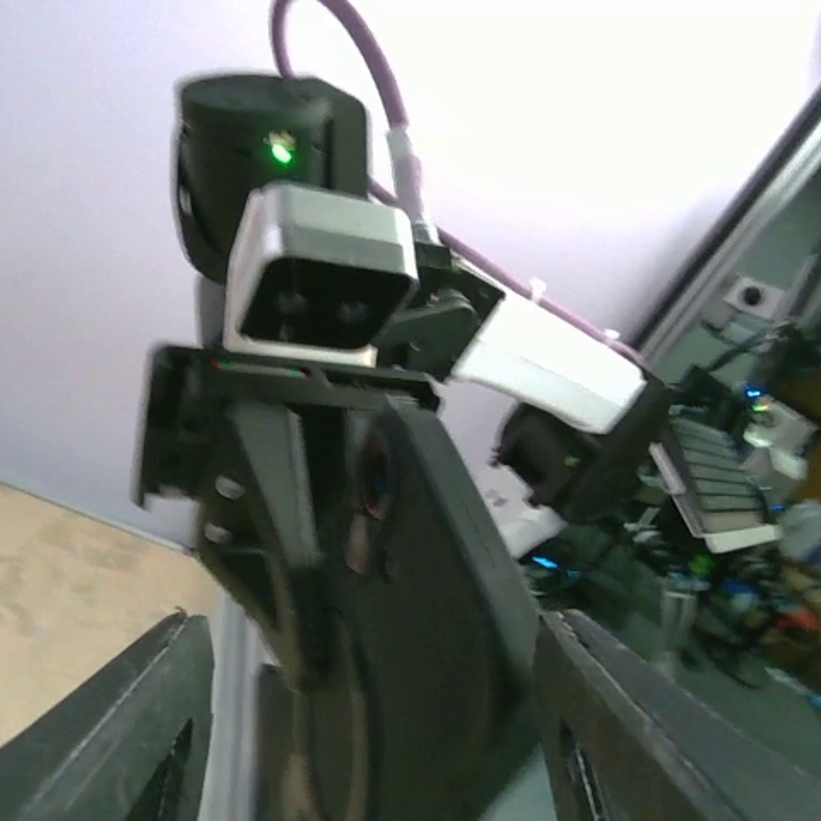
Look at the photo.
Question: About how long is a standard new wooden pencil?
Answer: A standard new wooden pencil is about 19 centimetres long.

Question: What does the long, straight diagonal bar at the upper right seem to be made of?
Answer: It seems to be made of metal, probably aluminium.

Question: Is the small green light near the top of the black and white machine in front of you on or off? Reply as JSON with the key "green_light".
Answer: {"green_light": "on"}

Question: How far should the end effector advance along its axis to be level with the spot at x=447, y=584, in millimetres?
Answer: Around 19mm

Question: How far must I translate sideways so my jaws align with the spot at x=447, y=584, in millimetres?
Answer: 13mm to the right

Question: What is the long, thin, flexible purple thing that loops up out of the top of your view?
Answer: A cable

